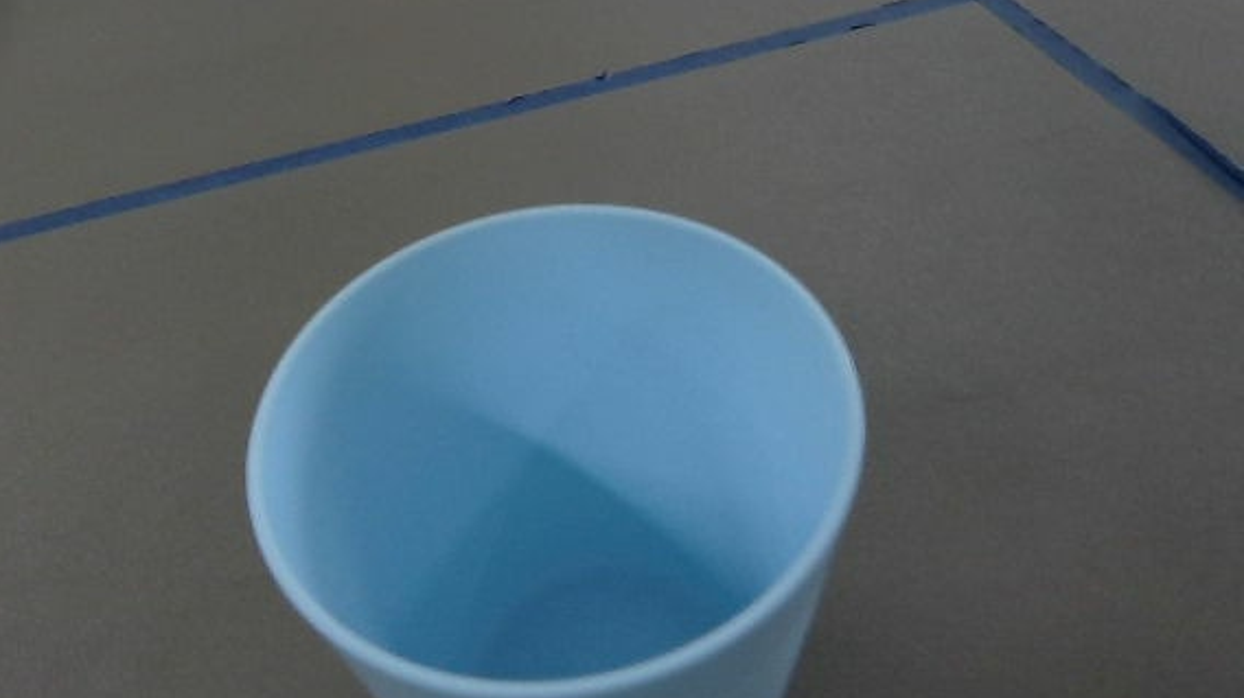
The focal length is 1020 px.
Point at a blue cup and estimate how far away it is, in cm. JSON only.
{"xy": [559, 445], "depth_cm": 17.6}
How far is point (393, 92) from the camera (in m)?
0.349
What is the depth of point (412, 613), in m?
0.168
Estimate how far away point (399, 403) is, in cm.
15.5
